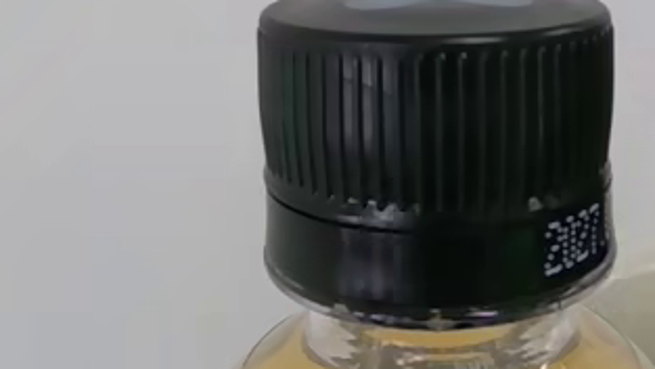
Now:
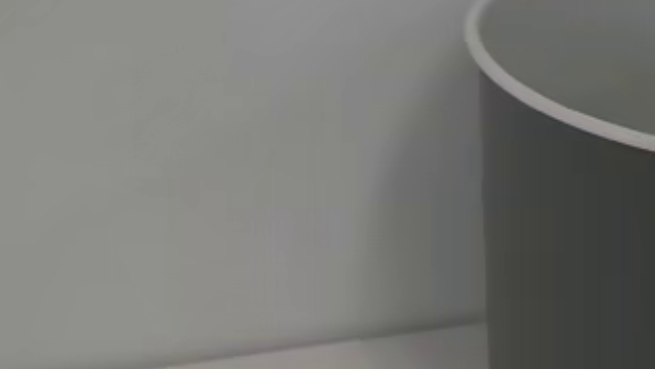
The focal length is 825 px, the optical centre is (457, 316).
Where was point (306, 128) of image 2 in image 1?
out of view
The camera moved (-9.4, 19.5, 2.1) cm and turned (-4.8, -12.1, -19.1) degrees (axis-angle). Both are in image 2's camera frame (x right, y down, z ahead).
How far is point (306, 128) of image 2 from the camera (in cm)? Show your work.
In image 1: out of view, so can't triangulate
Depth by eye ≈ 45.1 cm
